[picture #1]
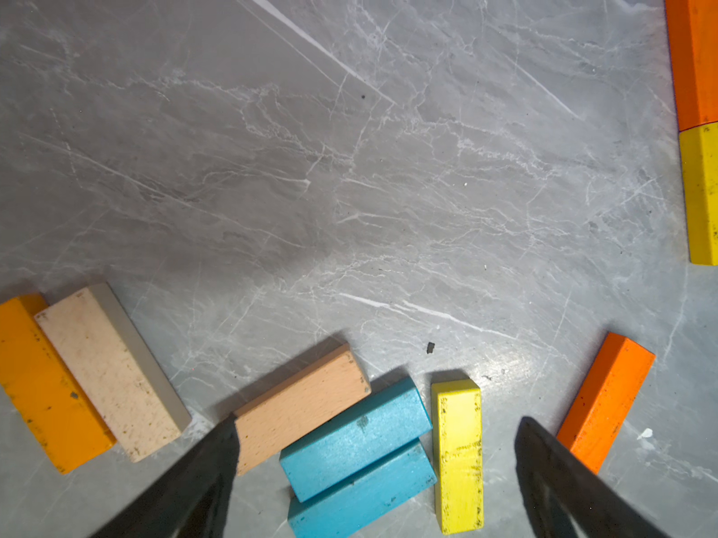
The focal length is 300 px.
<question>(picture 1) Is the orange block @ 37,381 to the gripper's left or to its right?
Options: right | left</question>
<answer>left</answer>
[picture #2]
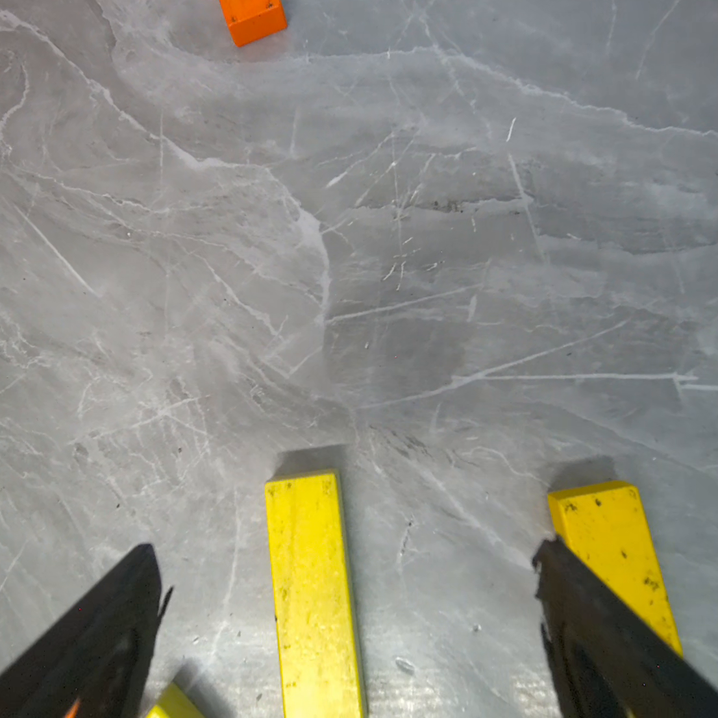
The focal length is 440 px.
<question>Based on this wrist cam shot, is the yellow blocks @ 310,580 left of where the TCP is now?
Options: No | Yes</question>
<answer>Yes</answer>
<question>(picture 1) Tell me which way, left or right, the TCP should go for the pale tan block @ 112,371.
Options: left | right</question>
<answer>left</answer>
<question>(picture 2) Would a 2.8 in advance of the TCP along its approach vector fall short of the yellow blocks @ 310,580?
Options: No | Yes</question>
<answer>No</answer>
